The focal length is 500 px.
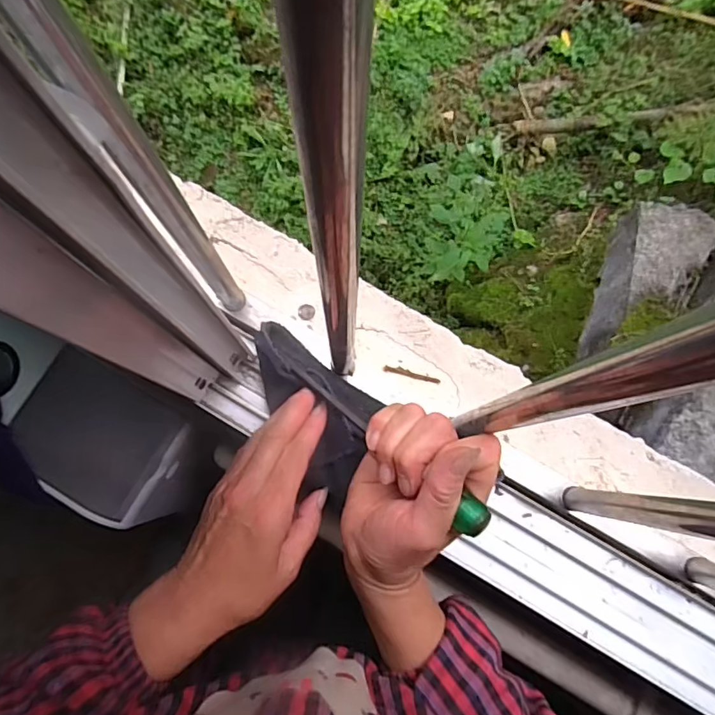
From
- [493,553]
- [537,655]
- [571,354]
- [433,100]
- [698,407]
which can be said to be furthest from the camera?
[433,100]

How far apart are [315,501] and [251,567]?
0.223 feet

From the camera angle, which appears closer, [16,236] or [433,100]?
[16,236]

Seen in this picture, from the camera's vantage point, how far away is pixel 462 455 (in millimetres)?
285

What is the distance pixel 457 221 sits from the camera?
2269 mm

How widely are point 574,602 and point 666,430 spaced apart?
124.0 centimetres

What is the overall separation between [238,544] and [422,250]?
8.309 feet

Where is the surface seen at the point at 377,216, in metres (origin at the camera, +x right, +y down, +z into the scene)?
(0.115, -0.792, 2.845)

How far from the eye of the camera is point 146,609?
1.071 ft

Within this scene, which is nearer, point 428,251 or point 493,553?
point 493,553

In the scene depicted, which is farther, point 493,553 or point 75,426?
point 75,426

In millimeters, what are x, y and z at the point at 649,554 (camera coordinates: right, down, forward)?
(236, 159, 409)

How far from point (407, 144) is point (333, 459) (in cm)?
257.1

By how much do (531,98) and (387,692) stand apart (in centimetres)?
283.2

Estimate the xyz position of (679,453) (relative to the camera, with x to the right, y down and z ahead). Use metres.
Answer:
(0.886, 0.264, 1.396)

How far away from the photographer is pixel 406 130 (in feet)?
8.702

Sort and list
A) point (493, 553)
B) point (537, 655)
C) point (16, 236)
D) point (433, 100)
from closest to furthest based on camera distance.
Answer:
1. point (16, 236)
2. point (493, 553)
3. point (537, 655)
4. point (433, 100)

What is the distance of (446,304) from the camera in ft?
8.583

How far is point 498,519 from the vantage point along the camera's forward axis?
0.411 m

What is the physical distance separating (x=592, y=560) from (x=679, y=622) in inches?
3.01

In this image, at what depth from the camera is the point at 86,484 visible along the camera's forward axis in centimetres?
45.3

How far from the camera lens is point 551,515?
0.411 meters

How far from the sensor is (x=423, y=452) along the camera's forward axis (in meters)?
0.306
